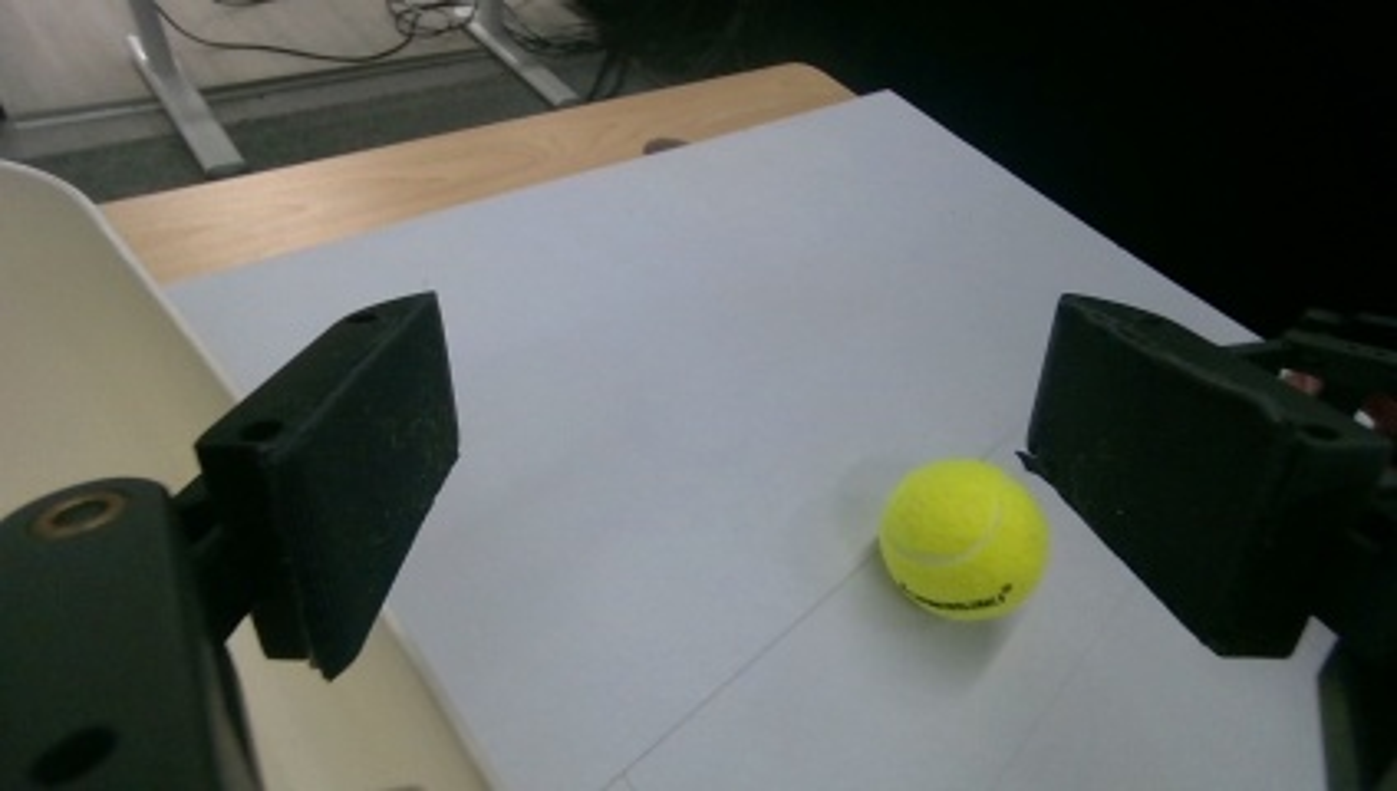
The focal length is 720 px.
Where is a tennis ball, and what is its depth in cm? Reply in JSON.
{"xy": [963, 535], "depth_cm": 27.4}
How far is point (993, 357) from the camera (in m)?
0.446
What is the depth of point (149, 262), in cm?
36.7
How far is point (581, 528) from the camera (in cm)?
29.8
